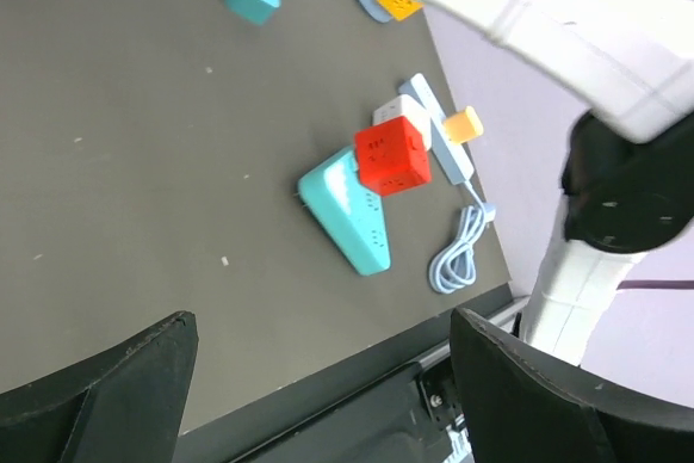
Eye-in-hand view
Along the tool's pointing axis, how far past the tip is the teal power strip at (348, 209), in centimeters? 25.2 cm
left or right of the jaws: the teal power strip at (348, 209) right
